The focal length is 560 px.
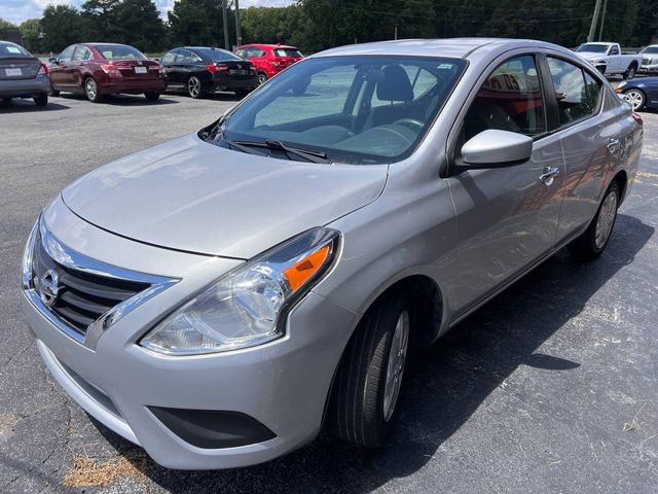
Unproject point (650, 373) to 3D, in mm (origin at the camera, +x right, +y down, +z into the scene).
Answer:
(1771, 694, 3068)

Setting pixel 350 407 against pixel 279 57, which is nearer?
pixel 350 407

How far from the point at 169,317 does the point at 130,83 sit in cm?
1447

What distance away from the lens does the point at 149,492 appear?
7.13ft

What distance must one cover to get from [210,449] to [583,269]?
3.61 m

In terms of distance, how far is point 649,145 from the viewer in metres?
10.3

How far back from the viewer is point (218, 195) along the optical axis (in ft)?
7.48

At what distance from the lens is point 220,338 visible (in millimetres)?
1808

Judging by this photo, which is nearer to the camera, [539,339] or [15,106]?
[539,339]

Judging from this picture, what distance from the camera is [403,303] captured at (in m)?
2.30

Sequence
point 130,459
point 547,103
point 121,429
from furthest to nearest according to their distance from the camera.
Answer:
point 547,103, point 130,459, point 121,429

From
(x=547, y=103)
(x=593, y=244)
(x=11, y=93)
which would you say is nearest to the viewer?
(x=547, y=103)

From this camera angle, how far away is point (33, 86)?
42.8ft

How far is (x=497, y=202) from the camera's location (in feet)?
9.21

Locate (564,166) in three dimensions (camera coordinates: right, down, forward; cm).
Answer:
(146, -50, 345)

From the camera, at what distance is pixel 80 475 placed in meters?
2.23

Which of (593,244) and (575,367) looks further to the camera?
(593,244)

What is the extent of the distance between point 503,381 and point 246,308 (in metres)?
1.70

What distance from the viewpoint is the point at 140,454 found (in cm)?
237

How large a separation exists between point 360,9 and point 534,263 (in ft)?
230

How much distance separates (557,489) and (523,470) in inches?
5.6

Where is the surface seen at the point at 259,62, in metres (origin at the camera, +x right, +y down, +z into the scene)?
(-2.47, -6.57, 19.80)

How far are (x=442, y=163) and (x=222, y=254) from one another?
1.15 m
